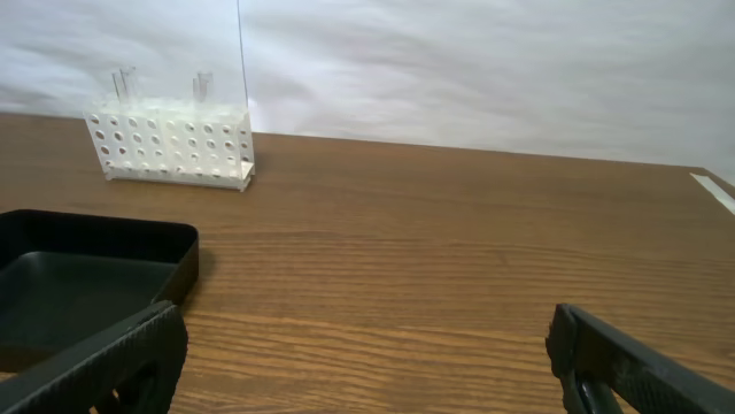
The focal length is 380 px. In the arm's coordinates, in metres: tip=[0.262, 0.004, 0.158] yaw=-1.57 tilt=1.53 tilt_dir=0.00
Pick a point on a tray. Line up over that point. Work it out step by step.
Tray: pixel (79, 286)
Going straight down, the gripper lands: below the picture
Error right in the picture ≈ -0.239 m
Error up in the picture ≈ 0.168 m
Picture right, in the arm's axes = (cos(yaw), sin(yaw)) = (cos(-1.57), sin(-1.57)) = (0.001, -1.000)
Picture up, in the arm's axes = (-sin(yaw), cos(yaw)) = (1.000, 0.001)
Move = error right * picture right + error up * picture up = -0.239 * (0.001, -1.000) + 0.168 * (1.000, 0.001) = (0.168, 0.239) m
New position = tip + move = (0.262, 0.004) + (0.168, 0.239) = (0.430, 0.243) m
Length of the move = sqrt(0.168^2 + 0.239^2) = 0.292 m
Lined up to begin with (within 0.02 m)? 0.292 >= 0.02, so no
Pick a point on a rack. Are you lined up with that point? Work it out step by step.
Rack: pixel (172, 140)
Going straight down, the gripper lands: below the picture
Error right in the picture ≈ -0.228 m
Error up in the picture ≈ 0.346 m
Picture right, in the arm's axes = (cos(yaw), sin(yaw)) = (cos(-1.57), sin(-1.57)) = (0.001, -1.000)
Picture up, in the arm's axes = (-sin(yaw), cos(yaw)) = (1.000, 0.001)
Move = error right * picture right + error up * picture up = -0.228 * (0.001, -1.000) + 0.346 * (1.000, 0.001) = (0.346, 0.228) m
New position = tip + move = (0.262, 0.004) + (0.346, 0.228) = (0.608, 0.232) m
Length of the move = sqrt(0.346^2 + 0.228^2) = 0.414 m
Lined up (within 0.02 m)? 0.414 >= 0.02, so no
